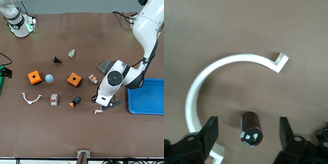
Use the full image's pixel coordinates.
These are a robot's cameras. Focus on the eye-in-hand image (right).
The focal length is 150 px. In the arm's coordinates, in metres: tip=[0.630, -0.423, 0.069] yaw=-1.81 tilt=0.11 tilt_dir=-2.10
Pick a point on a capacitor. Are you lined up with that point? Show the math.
Capacitor: at (251, 128)
Spot straight below the gripper: (246, 106)
Error right in the image ≈ 0.004 m
Error up in the image ≈ -0.013 m
Image right, in the arm's axes = (cos(yaw), sin(yaw)) = (cos(-1.81), sin(-1.81)) = (-0.237, -0.972)
Image up, in the arm's axes = (-sin(yaw), cos(yaw)) = (0.972, -0.237)
Move = error right × image right + error up × image up = 0.004 × (-0.237, -0.972) + (-0.013) × (0.972, -0.237) = (-0.014, -0.001) m
New position = tip + move = (0.630, -0.423) + (-0.014, -0.001) = (0.616, -0.424) m
Length of the move = √((-0.014)² + (-0.001)²) = 0.014 m
Lined up (within 0.02 m)? 0.014 < 0.02, so yes
